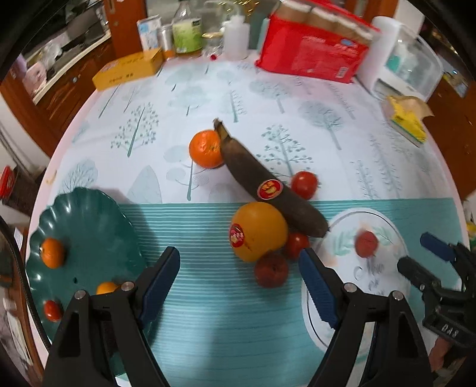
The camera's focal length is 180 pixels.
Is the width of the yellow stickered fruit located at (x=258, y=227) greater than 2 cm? yes
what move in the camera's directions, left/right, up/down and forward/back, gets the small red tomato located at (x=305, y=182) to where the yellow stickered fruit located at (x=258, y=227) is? 5.8 cm left, 4.3 cm down and 4.6 cm back
